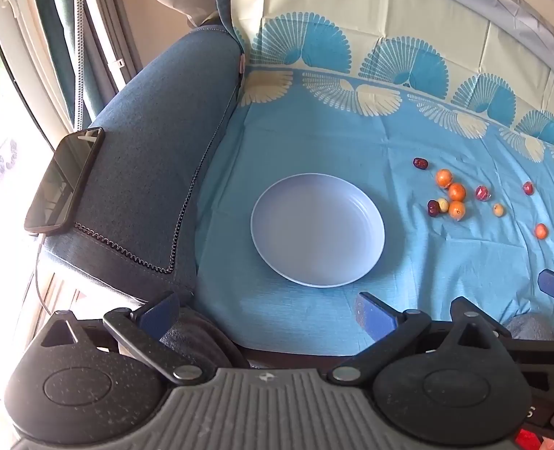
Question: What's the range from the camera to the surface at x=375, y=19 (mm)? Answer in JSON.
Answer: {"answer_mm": 497}

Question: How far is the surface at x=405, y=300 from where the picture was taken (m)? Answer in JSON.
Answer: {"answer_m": 0.34}

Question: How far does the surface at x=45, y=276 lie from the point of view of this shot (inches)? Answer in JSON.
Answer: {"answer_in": 30}

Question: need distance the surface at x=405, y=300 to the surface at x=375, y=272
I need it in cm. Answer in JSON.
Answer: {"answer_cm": 6}

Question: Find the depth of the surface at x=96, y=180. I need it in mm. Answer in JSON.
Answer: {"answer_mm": 258}

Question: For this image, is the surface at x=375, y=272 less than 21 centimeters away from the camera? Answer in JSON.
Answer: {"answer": false}

